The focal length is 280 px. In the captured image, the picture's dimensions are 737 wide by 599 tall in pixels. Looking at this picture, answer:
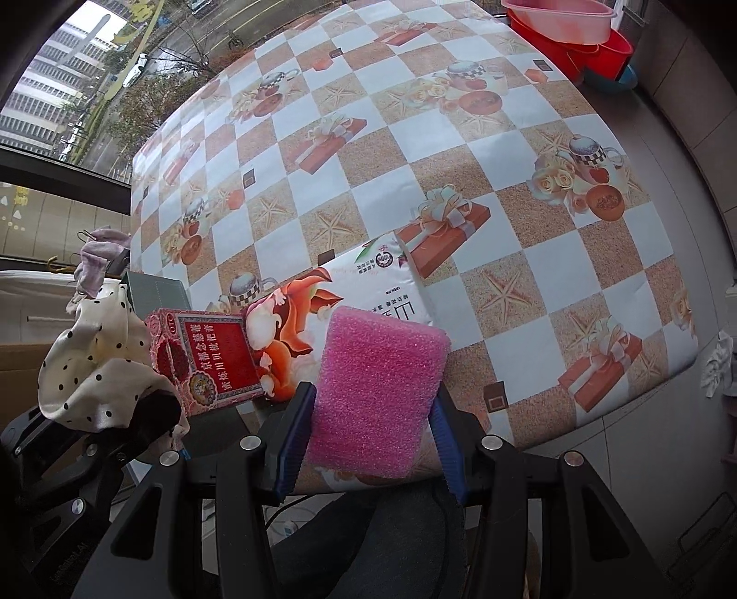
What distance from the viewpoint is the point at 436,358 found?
10.2cm

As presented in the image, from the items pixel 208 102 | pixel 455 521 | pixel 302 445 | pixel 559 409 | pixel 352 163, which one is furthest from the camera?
pixel 208 102

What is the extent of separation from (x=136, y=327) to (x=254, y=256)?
229mm

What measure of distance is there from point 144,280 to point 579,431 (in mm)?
1100

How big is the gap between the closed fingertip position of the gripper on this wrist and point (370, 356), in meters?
0.03

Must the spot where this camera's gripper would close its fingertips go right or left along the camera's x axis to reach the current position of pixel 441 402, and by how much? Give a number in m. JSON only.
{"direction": "right", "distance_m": 0.025}

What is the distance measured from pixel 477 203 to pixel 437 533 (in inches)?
15.68

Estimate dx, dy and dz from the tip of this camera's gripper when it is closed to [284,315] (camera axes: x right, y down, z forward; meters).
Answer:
(-0.070, -0.036, 0.090)

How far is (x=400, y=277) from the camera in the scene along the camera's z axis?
19.7cm

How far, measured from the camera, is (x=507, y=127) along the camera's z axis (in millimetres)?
231

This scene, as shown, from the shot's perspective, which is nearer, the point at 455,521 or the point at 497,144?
the point at 497,144

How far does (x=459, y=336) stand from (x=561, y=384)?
10.8 centimetres

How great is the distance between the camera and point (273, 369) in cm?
22.1

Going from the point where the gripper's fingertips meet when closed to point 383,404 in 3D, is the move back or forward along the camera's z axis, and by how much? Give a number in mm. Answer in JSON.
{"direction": "back", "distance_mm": 26}

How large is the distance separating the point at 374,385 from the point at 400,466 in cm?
4.0

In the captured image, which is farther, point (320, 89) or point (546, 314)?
point (320, 89)

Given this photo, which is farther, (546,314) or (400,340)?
(546,314)

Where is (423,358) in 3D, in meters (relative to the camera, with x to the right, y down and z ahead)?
(0.019, 0.016, 0.102)

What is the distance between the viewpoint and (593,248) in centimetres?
20.7

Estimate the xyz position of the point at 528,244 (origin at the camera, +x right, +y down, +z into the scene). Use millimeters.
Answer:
(145, -65, 229)

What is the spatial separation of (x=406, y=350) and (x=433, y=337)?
0.036 feet

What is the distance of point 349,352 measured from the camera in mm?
104

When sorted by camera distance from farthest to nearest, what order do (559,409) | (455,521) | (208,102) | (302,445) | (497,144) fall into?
(208,102) > (455,521) > (497,144) > (559,409) > (302,445)

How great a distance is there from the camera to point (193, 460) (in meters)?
0.07

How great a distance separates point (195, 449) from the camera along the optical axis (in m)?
0.22

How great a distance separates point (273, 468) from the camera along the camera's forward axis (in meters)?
0.07

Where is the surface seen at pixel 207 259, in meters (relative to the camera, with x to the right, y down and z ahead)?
(-0.222, -0.075, 0.333)
